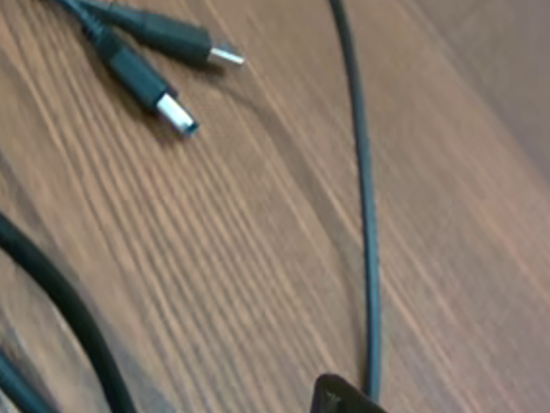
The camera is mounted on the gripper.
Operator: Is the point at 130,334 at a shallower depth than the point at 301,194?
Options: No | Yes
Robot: Yes
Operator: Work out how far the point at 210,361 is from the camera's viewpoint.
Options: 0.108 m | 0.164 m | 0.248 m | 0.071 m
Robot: 0.164 m
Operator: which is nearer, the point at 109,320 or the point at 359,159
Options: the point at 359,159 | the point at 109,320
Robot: the point at 109,320
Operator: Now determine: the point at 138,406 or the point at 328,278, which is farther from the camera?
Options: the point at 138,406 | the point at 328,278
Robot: the point at 328,278
